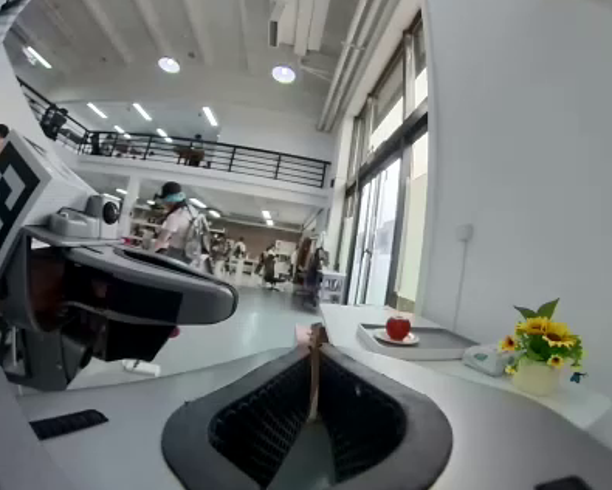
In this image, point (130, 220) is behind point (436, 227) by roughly 3.7 meters.
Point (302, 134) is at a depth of 5.4 meters.
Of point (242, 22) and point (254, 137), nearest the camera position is point (242, 22).
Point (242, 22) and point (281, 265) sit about 5.0 meters from each other.
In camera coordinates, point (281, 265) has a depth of 5.4 meters.
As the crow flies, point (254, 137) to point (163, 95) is 2.5 meters.
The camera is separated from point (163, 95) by 4.6 meters.
